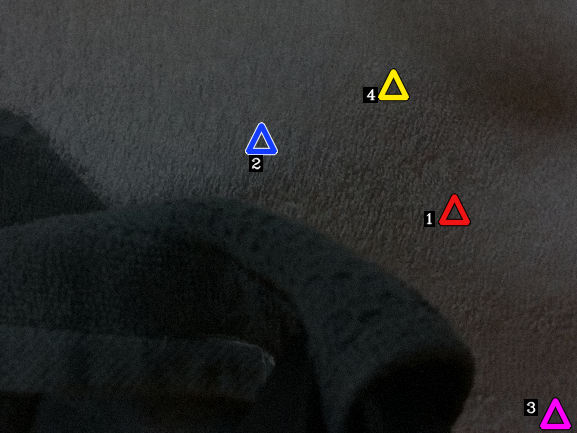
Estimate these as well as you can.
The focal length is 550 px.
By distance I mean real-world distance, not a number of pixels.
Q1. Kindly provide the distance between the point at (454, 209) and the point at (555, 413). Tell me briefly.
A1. Somewhere around 88 mm.

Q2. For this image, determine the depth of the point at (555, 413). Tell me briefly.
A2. About 216 mm.

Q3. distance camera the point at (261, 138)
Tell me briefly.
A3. Looks like 226 mm.

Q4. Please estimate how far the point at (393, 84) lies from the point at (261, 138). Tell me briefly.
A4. I get 59 mm.

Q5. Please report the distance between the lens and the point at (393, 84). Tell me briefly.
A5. Roughly 227 mm from the viewpoint.

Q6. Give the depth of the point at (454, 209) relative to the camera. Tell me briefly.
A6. About 223 mm from the camera.

